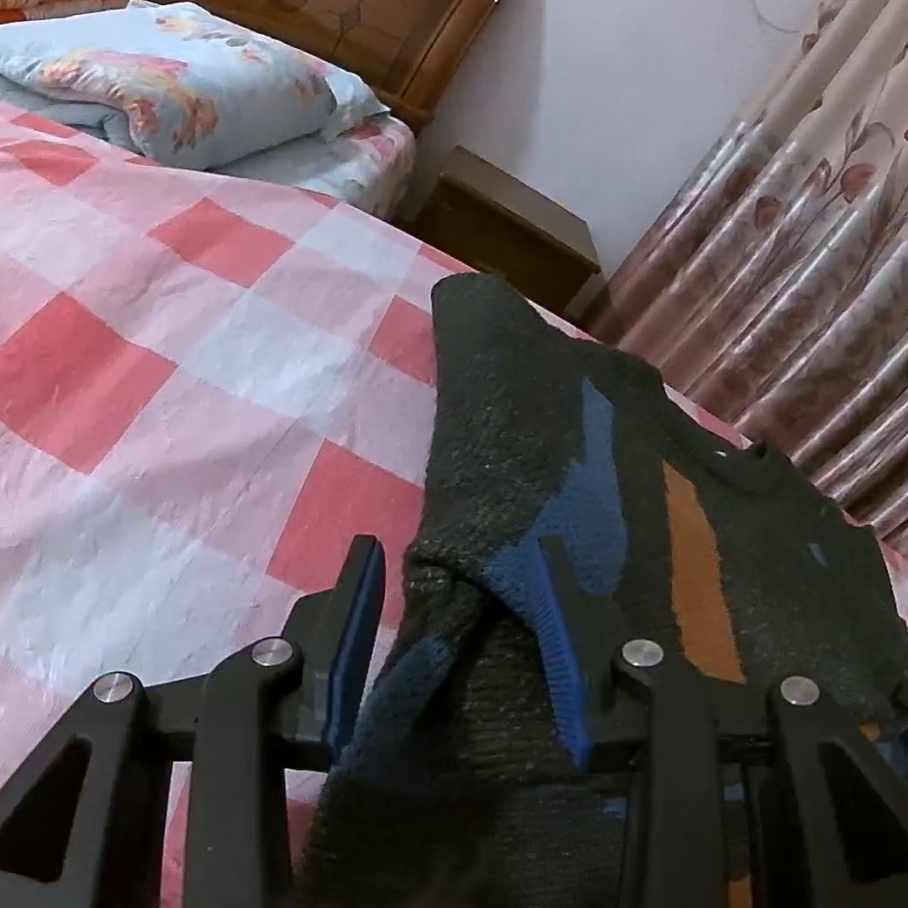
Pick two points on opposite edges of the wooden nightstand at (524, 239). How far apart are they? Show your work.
Actual size ≈ 49.2 cm
Edge pixels: (431, 187), (599, 280)
Size in pixels = √((599 − 431)² + (280 − 187)²) = 192 px
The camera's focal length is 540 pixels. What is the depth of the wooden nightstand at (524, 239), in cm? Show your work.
Depth = focal length × actual size ÷ size in pixels = 540 × 49.2 ÷ 192 = 138.4 cm
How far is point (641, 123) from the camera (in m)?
1.392
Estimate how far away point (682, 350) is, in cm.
114.5
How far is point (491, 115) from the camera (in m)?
1.450
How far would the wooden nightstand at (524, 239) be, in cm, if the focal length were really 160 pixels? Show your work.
Depth = focal length × actual size ÷ size in pixels = 160 × 49.2 ÷ 192 = 41.0 cm
